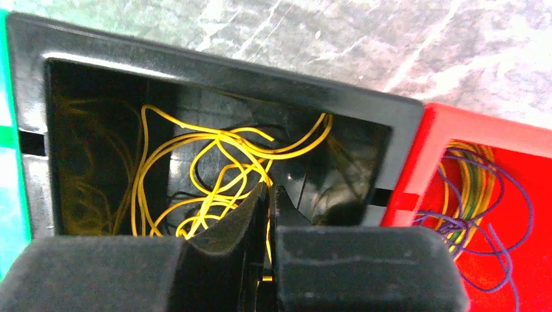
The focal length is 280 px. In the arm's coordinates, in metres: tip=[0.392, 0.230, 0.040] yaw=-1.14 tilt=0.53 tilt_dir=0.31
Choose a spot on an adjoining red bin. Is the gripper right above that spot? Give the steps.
Adjoining red bin: pixel (520, 142)
Where the gripper would land: (268, 170)
Gap right in the picture ~ 0.084 m
Gap up in the picture ~ 0.039 m
Picture right, in the arm's axes = (cos(yaw), sin(yaw)) = (cos(-1.14), sin(-1.14)) = (0.418, -0.909)
Picture up, in the arm's axes = (-sin(yaw), cos(yaw)) = (0.909, 0.418)
Move = gap right * picture right + gap up * picture up = 0.084 * (0.418, -0.909) + 0.039 * (0.909, 0.418) = (0.071, -0.060) m
Goal = tip + move = (0.392, 0.230) + (0.071, -0.060) = (0.463, 0.170) m
Distance to move = sqrt(0.071**2 + (-0.060)**2) = 0.093 m
Lined up (within 0.02 m)? 0.093 >= 0.02, so no
